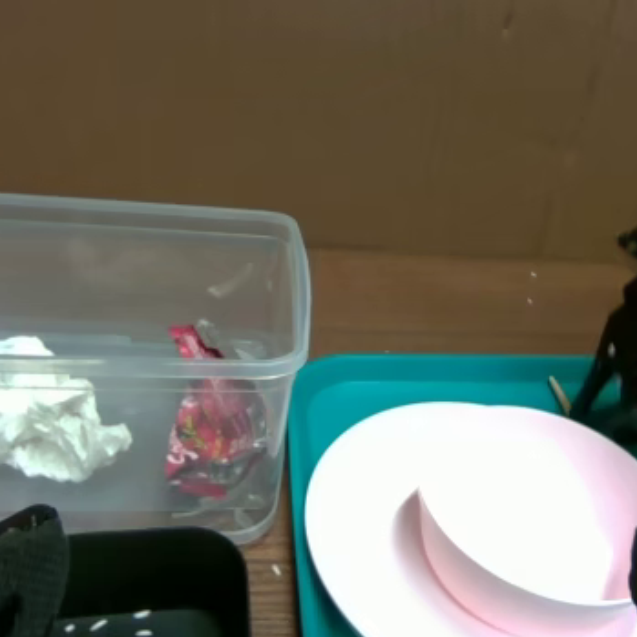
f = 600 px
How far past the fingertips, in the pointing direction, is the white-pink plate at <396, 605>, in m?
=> about 0.108 m
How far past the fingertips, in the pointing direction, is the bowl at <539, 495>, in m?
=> about 0.176 m
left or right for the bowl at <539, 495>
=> right
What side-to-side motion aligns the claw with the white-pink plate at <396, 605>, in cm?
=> 2.0 cm to the right
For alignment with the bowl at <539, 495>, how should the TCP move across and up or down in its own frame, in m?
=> 0.101 m to the right, then 0.148 m down
